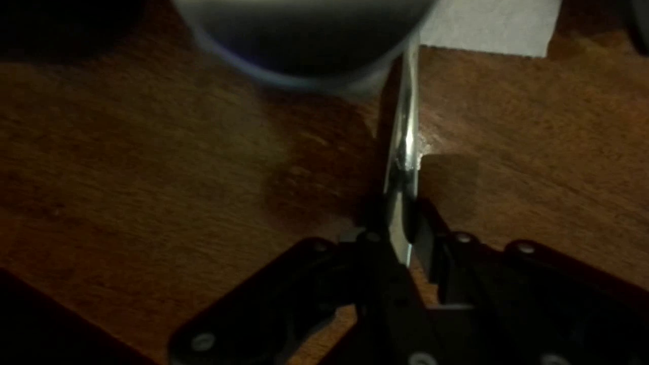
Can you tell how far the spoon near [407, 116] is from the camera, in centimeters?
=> 15.7 centimeters.
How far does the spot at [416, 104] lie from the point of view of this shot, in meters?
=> 0.157 meters.
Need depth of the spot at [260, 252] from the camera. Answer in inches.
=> 6.9 inches.
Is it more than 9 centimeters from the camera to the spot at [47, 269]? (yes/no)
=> Yes.
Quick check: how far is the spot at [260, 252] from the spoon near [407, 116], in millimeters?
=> 91 millimeters.
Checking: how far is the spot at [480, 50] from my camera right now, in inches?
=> 6.1 inches.
